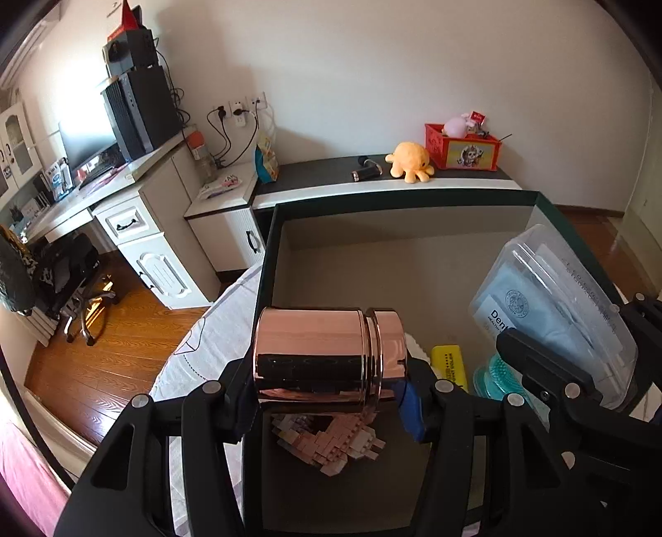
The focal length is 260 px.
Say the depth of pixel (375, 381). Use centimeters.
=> About 7.8 centimeters.
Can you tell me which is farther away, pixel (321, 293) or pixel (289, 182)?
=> Pixel (289, 182).
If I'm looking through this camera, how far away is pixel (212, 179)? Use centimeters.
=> About 104.1 centimeters.
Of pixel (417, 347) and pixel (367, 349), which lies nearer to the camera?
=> Pixel (367, 349).
